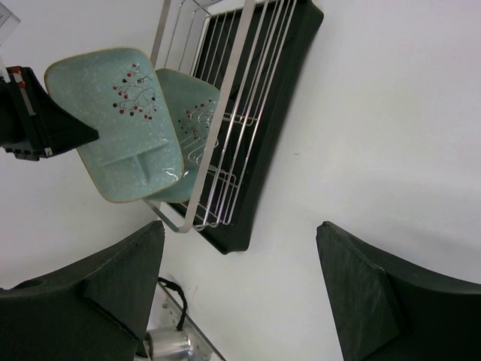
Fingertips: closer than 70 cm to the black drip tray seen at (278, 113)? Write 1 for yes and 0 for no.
1
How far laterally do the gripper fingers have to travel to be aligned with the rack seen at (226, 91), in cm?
left 2.0 cm
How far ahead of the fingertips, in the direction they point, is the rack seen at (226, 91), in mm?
259 mm
